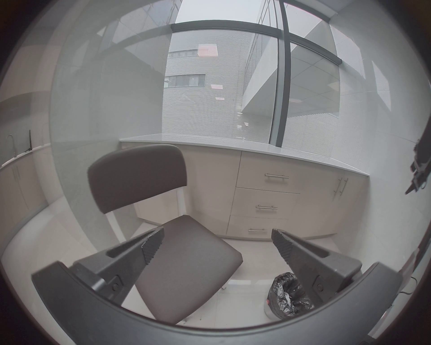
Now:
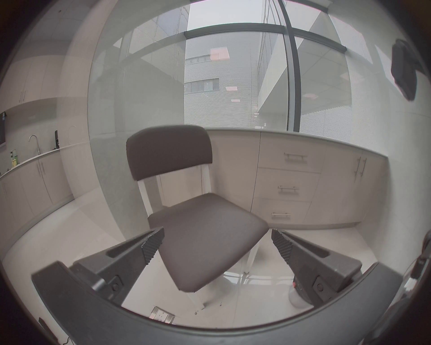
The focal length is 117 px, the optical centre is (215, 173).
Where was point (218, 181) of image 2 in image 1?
[194, 198]
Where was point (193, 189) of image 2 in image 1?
[168, 204]
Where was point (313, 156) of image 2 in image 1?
[295, 177]
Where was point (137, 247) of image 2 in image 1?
on the gripper
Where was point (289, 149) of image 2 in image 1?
[270, 170]
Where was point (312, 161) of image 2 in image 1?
[292, 182]
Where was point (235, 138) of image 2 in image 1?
[213, 156]
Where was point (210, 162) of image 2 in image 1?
[185, 184]
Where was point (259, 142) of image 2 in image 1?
[239, 162]
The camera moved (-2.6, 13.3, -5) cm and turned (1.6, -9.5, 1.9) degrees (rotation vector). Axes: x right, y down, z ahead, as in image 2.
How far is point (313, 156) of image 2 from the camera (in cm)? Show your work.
Match in image 1: (295, 177)
Lens distortion: too large to triangulate
Estimated depth ≈ 59.4 cm
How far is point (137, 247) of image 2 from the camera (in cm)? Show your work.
Match in image 1: it moves with the camera, so can't triangulate
Estimated depth ≈ 5.7 cm
